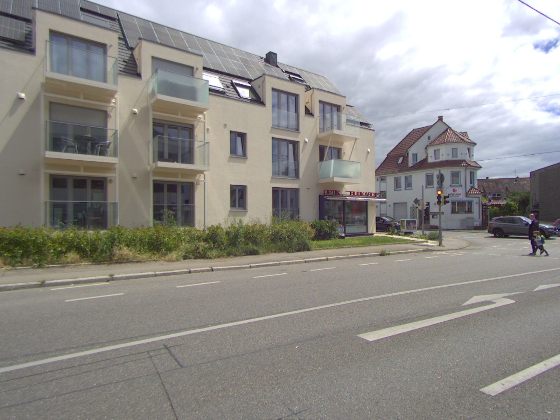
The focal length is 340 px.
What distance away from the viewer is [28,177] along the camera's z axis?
13392 millimetres

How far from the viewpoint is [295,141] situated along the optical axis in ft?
69.0

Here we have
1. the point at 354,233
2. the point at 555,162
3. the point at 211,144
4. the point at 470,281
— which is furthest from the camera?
the point at 555,162

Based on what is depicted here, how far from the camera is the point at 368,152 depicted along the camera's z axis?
2465 centimetres

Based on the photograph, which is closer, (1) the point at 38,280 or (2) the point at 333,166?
(1) the point at 38,280

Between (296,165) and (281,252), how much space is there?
8647 mm

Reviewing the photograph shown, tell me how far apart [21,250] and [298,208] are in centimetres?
1392

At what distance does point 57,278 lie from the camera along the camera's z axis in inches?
333

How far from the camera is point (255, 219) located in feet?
51.5

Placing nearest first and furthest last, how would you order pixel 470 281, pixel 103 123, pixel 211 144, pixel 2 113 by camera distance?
pixel 470 281 → pixel 2 113 → pixel 103 123 → pixel 211 144

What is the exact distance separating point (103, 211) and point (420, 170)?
128 ft

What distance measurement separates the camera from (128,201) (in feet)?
50.6

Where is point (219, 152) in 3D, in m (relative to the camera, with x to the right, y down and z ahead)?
(-3.09, -2.87, 17.96)

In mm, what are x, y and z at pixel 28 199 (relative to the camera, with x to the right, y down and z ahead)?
(-9548, -374, 13376)

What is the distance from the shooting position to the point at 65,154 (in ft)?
41.9

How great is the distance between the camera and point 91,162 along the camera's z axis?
45.4ft

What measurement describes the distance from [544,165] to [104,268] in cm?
5630

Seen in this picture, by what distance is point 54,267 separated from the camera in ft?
31.7

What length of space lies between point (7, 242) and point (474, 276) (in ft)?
41.2

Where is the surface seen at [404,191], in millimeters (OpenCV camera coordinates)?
(16717, -2419, 45924)

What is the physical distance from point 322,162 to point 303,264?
11.2m

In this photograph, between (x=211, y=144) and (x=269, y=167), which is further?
(x=269, y=167)

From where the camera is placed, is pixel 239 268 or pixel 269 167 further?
pixel 269 167
